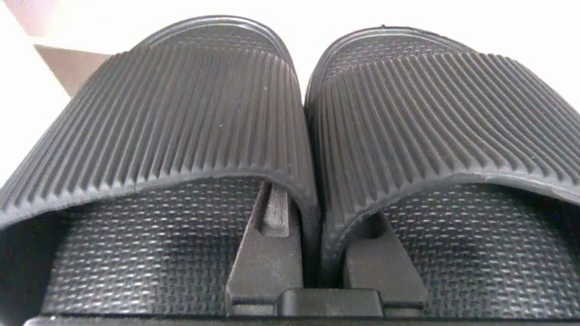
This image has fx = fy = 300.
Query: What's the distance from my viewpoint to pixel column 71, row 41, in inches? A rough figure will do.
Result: 13 inches, roughly.
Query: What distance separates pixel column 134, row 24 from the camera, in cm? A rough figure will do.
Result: 35 centimetres from the camera.
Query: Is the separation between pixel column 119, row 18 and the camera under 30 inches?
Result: yep
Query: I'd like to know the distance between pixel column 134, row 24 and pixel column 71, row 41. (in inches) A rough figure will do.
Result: My estimate is 3 inches.
